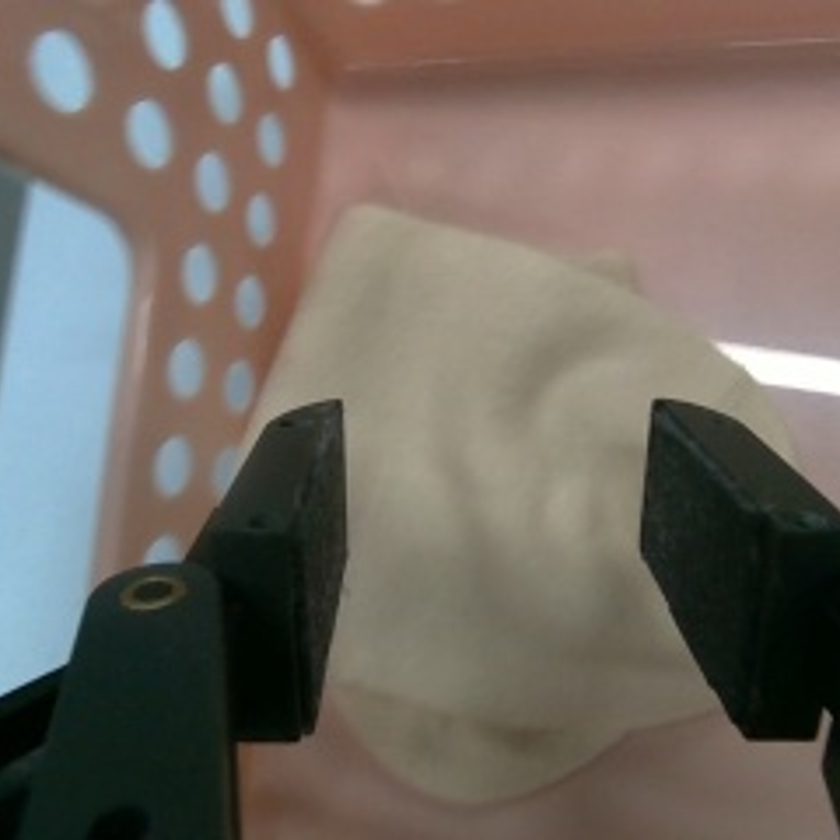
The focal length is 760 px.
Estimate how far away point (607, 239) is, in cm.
14.0
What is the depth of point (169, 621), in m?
0.065
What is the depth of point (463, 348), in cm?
13.0
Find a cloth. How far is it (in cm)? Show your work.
Position in the image: (495, 358)
Edge pixels: (421, 790), (568, 260)
Span in pixels = √((568 − 421)² + (790 − 260)²) = 550 px
Real span ≈ 9.5 cm
Depth = focal length × real span ÷ span in pixels = 760 × 9.5 ÷ 550 = 13.1 cm
